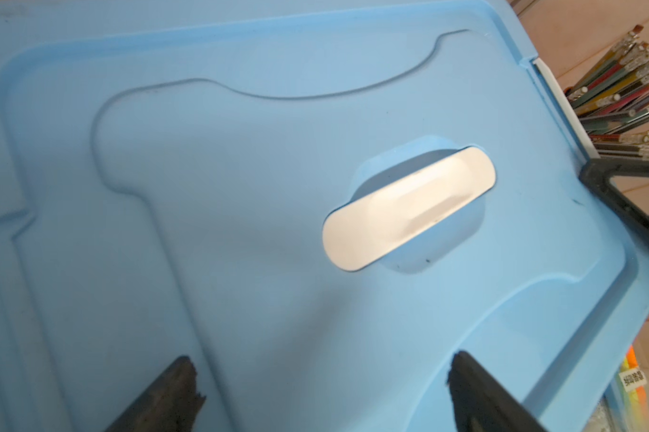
Prompt: If a scanner bar swept this photo starting at its right side, which would it pass over sooner, the white handle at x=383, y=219 or the lid?
Response: the white handle

Prompt: To push the lid away from the white handle, which side of the lid does my hand go on, left or right, from the camera's view?
Response: right

Prompt: If someone viewed this photo upside down, would the white handle look higher than the lid to them?
Response: yes

Prompt: Measuring distance in pixels from the image's bottom edge, which of the lid or the white handle is farther?
Response: the lid

